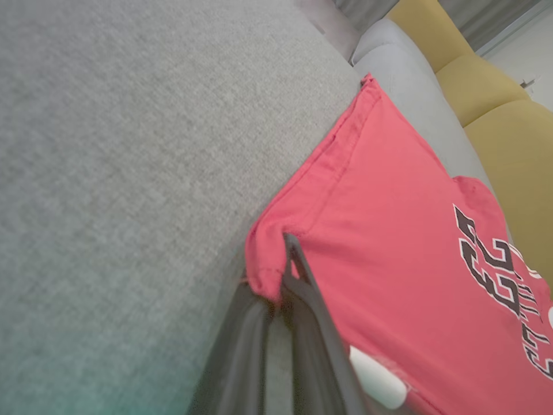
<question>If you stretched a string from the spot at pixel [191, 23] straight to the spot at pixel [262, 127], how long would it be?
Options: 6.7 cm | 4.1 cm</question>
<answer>6.7 cm</answer>
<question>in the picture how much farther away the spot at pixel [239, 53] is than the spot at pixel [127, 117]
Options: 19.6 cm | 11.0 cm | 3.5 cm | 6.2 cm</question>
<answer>6.2 cm</answer>
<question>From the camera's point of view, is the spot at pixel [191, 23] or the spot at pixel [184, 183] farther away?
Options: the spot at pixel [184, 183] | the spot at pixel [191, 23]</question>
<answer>the spot at pixel [191, 23]</answer>
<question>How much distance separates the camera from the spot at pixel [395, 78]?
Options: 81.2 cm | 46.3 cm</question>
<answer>81.2 cm</answer>
